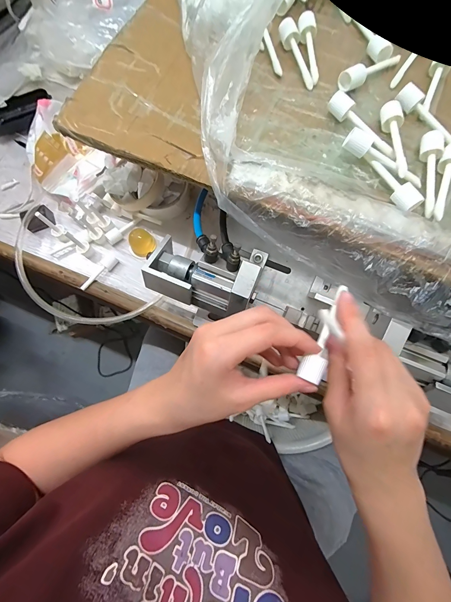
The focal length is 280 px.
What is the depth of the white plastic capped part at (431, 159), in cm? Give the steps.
Edge pixels: (434, 129), (425, 217)
Physical size ≈ 8.1 cm
Size in the image = sqrt((434 - 425)^2 + (217 - 129)^2) = 88 px
Depth = focal length * physical size / size in the image = 280 * 8.1 / 88 = 25.8 cm
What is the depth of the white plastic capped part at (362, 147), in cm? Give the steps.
Edge pixels: (346, 136), (420, 184)
Physical size ≈ 8.1 cm
Size in the image = sqrt((420 - 346)^2 + (184 - 136)^2) = 88 px
Depth = focal length * physical size / size in the image = 280 * 8.1 / 88 = 25.8 cm
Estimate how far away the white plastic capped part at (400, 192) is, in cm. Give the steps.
Edge pixels: (369, 161), (416, 208)
Physical size ≈ 5.9 cm
Size in the image = sqrt((416 - 369)^2 + (208 - 161)^2) = 66 px
Depth = focal length * physical size / size in the image = 280 * 5.9 / 66 = 25.0 cm
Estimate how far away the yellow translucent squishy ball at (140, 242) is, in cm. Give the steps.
Edge pixels: (141, 228), (141, 257)
Physical size ≈ 4.3 cm
Size in the image = 257 - 228 = 29 px
Depth = focal length * physical size / size in the image = 280 * 4.3 / 29 = 41.5 cm
